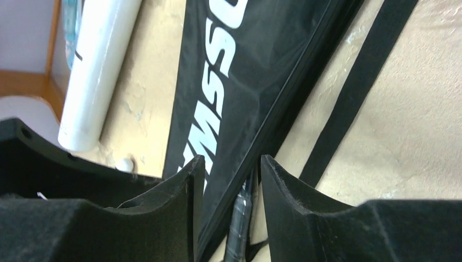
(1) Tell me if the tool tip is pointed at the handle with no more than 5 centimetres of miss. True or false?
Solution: False.
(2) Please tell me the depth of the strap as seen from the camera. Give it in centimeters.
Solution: 18.3 centimetres.
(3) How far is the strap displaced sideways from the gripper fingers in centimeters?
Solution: From here, 9.8 centimetres right.
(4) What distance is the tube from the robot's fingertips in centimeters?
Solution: 31.4 centimetres from the fingertips.
